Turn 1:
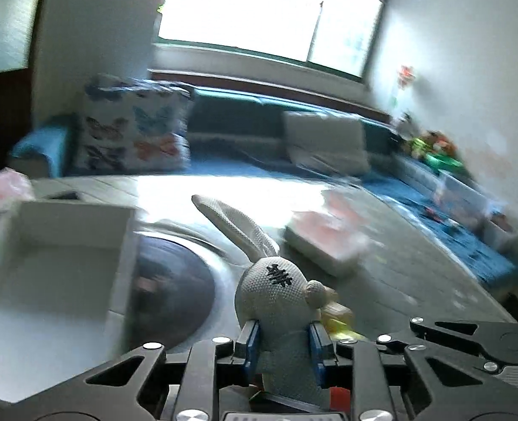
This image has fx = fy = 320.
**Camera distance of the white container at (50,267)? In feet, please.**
1.1

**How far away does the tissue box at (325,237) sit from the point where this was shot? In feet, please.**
1.4

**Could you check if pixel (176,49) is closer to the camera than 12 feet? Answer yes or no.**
yes

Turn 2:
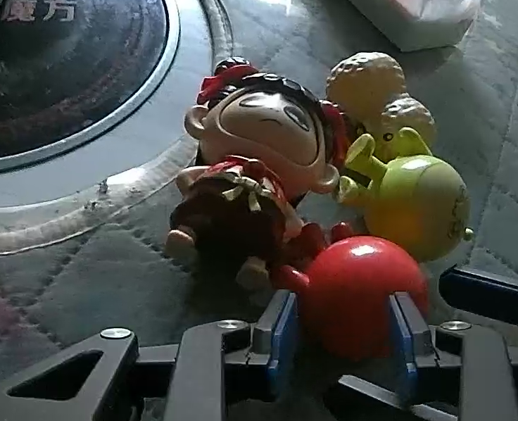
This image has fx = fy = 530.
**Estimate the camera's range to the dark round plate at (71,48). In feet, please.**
0.9

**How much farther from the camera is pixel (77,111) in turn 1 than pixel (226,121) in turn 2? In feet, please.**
4.1

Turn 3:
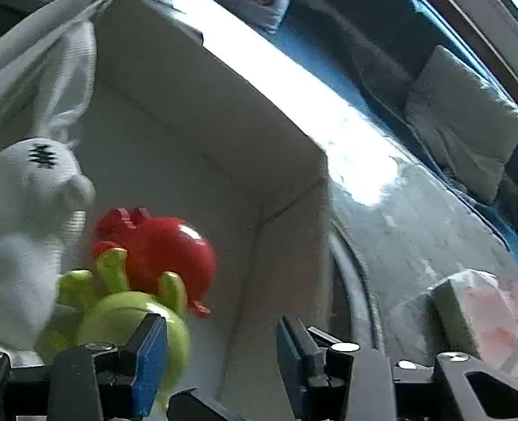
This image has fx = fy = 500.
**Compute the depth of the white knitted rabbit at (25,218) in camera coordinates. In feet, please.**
0.6

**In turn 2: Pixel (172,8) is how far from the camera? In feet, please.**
1.0

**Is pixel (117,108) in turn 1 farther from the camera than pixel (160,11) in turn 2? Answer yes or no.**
yes

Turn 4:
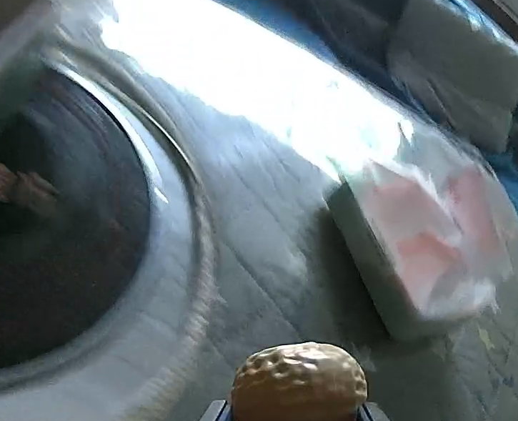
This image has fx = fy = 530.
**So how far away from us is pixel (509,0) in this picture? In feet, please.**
8.0

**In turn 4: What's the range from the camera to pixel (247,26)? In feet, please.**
1.8

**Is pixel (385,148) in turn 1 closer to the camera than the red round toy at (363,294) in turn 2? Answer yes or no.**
no

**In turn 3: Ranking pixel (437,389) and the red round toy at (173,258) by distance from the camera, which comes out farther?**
red round toy at (173,258)

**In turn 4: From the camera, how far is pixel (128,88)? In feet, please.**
1.2

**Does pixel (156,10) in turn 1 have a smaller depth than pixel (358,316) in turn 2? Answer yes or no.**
no

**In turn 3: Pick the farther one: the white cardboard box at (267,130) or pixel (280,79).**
pixel (280,79)

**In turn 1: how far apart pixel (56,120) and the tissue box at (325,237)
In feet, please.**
5.3

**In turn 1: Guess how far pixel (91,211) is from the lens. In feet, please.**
1.2

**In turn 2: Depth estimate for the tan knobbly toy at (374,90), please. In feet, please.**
0.9

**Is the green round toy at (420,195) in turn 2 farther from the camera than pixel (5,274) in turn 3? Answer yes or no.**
yes

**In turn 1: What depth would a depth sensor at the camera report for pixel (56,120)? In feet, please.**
4.6

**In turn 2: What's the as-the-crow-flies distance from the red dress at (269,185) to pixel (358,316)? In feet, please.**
0.2

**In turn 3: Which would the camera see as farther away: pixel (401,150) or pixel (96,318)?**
pixel (401,150)

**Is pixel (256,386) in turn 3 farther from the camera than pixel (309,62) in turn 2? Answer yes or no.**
no

